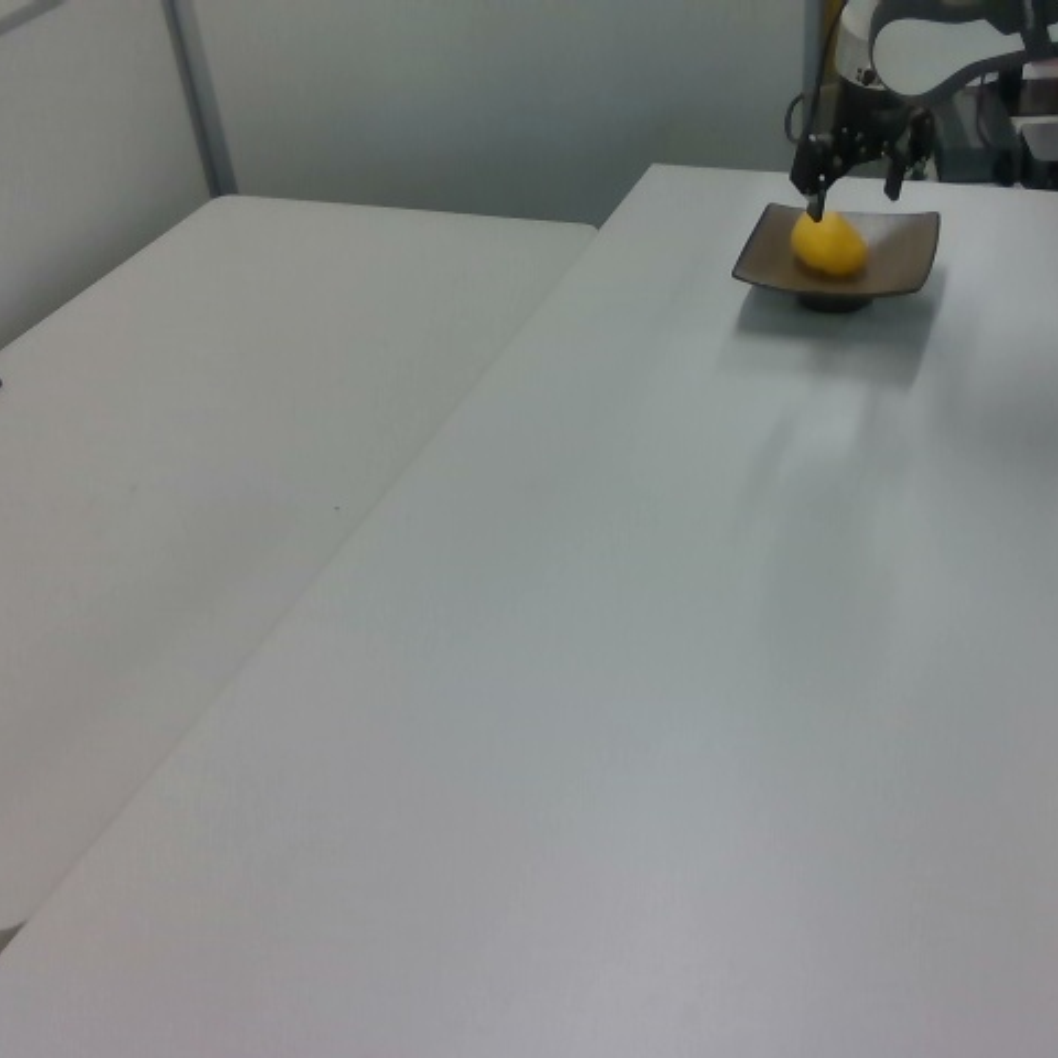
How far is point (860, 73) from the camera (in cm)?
128.6
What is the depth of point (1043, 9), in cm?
105.4
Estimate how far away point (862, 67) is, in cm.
127.9
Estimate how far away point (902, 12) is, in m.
1.13
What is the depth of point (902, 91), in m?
1.16
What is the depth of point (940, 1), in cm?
111.5
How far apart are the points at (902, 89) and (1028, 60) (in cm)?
11.0
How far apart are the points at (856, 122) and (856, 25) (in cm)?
10.3
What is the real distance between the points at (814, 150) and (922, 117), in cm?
12.5
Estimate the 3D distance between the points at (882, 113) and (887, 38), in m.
0.18
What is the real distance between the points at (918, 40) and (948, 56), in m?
0.03
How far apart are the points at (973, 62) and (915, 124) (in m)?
0.28
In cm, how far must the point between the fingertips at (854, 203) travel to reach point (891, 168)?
5.3
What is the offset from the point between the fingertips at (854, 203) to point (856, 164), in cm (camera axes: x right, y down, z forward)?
-1.0, -2.7, -6.0
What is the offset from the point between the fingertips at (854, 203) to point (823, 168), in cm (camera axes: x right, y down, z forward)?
-4.2, -2.6, -4.6
